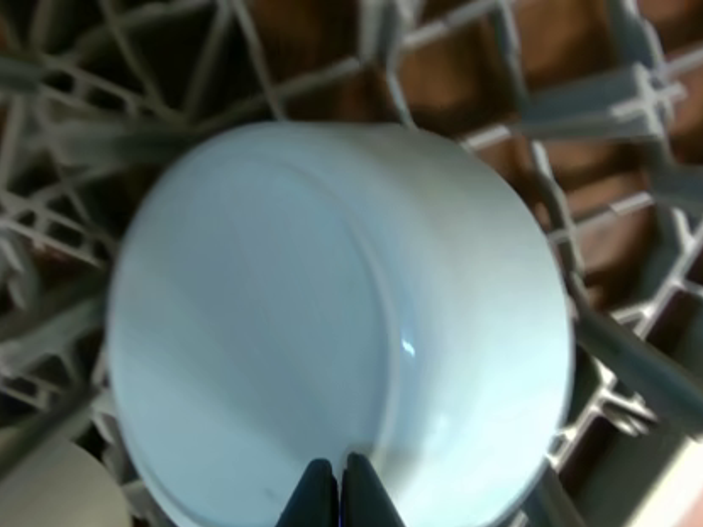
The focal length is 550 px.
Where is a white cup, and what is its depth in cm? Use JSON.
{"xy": [341, 321], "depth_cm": 10.4}
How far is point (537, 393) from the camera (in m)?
0.12
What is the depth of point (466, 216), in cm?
11.3
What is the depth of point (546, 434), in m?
0.12
